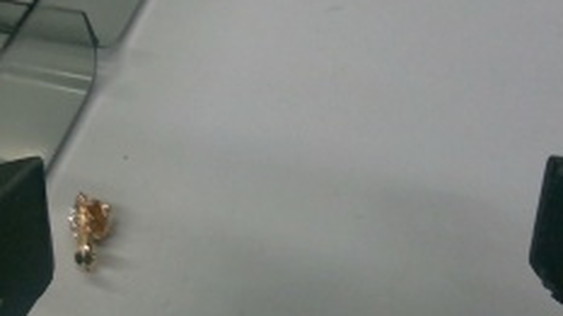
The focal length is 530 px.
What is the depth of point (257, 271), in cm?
14.2
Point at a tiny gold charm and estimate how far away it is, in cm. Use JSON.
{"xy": [90, 218], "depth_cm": 14.6}
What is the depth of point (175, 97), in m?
0.176
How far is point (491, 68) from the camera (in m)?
0.174
